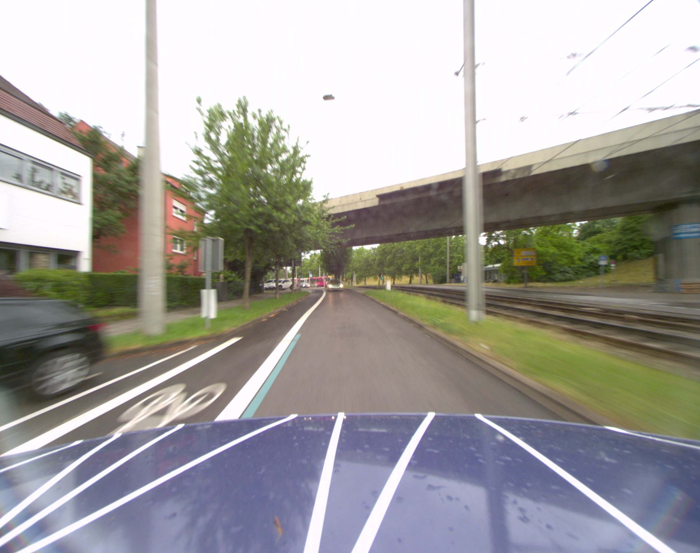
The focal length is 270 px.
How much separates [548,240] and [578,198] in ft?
72.4

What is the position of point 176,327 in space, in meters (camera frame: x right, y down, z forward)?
(-5.78, 1.70, 8.65)

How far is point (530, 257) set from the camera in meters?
30.9

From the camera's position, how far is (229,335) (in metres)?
7.59

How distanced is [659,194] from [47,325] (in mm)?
30181

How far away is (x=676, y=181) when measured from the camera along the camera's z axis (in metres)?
18.3

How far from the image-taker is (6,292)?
705cm

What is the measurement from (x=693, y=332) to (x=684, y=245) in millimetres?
18113

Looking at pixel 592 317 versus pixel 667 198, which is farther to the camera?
pixel 667 198

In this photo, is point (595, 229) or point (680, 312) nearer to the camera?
point (680, 312)

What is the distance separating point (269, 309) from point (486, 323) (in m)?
9.17

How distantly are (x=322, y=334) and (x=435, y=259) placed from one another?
55750 millimetres

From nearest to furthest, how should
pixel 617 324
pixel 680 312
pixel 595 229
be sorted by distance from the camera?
pixel 617 324 → pixel 680 312 → pixel 595 229

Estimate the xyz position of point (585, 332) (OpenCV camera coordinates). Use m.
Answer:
(6.78, 1.63, 7.94)

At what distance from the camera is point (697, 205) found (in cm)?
1916

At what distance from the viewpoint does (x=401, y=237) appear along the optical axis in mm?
30165

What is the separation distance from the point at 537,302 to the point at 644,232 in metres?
44.4

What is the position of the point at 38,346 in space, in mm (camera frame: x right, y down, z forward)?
(-4158, 937, 3417)

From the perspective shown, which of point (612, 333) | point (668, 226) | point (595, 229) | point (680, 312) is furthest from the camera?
point (595, 229)

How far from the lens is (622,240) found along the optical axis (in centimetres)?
4408

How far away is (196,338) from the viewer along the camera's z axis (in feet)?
23.4

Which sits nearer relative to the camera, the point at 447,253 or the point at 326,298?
the point at 326,298

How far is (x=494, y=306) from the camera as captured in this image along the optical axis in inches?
555
